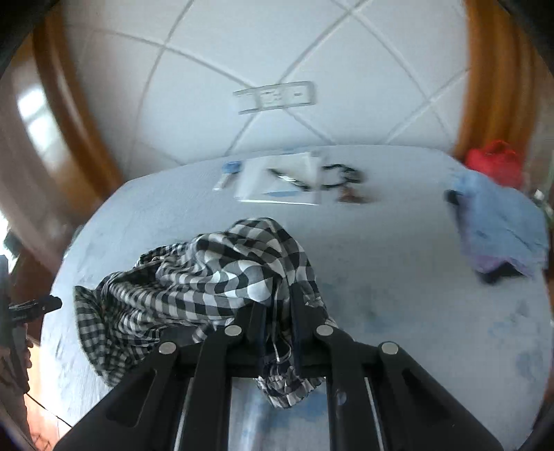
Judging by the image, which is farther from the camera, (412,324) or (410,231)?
(410,231)

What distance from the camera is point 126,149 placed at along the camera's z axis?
0.71m

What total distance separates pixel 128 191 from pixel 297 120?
0.63 meters

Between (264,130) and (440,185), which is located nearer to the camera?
(440,185)

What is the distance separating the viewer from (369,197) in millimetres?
404

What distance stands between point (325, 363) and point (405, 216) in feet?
1.25

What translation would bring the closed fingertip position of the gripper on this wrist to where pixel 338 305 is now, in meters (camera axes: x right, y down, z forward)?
(0.087, 0.060, 0.151)

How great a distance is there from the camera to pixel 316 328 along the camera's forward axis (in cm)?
8.1

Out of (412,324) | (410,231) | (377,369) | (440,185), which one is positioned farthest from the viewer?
(440,185)

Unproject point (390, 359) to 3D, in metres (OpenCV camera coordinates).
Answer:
(0.041, 0.044, 0.060)

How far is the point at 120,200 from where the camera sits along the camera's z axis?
58.9 centimetres

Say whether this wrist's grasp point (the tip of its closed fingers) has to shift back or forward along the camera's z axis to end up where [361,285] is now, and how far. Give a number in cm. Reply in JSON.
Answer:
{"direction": "forward", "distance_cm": 16.4}

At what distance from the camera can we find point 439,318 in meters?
0.23

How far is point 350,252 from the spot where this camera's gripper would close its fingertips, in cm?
23.5

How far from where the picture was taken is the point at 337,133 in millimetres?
642

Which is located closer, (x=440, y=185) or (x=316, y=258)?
(x=316, y=258)

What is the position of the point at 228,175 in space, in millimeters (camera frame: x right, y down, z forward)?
(-123, -159, 531)

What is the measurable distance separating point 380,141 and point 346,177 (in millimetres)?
352

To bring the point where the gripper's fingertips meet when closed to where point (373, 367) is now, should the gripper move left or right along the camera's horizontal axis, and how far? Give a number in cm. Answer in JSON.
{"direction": "right", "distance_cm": 3.6}

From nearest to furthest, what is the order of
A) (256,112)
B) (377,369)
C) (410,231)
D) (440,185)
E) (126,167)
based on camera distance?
(377,369) → (410,231) → (440,185) → (256,112) → (126,167)

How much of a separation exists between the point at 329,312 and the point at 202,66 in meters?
0.73

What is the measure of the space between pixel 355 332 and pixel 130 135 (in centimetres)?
98.2

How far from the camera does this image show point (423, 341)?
217 mm

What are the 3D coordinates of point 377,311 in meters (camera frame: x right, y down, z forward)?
(0.142, 0.104, 0.263)

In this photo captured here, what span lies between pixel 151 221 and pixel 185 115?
413 mm

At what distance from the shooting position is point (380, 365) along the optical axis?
0.06m

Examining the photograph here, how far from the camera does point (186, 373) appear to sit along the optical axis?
6.3 centimetres
